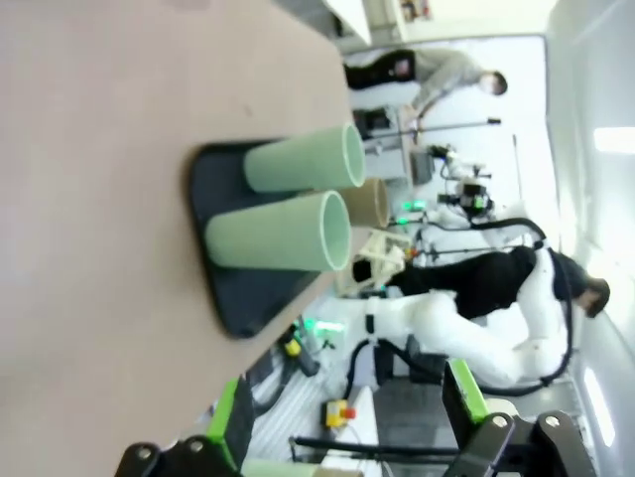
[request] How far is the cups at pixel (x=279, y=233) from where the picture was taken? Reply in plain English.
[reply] I'd estimate 0.38 metres.
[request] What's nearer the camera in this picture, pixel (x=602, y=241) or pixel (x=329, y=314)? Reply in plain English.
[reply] It looks like pixel (x=329, y=314) is nearer.
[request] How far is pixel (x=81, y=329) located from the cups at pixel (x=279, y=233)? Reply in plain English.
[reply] Somewhere around 0.22 metres.
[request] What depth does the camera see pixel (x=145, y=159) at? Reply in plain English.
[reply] Roughly 0.34 metres from the viewpoint.
